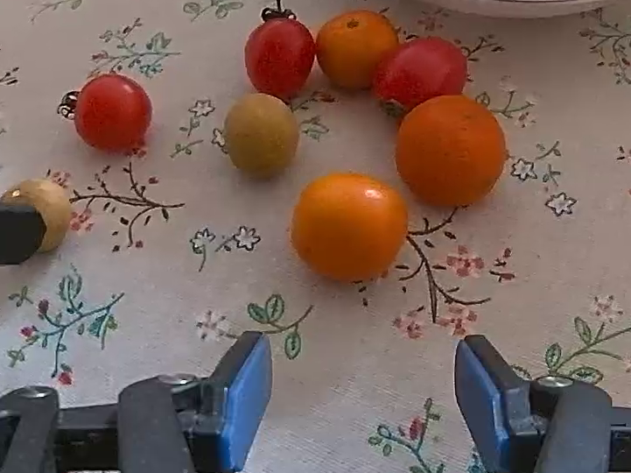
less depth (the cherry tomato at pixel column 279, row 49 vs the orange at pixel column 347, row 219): The orange
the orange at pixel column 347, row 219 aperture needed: 3.2 cm
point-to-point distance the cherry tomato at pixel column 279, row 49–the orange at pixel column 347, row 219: 8.3 cm
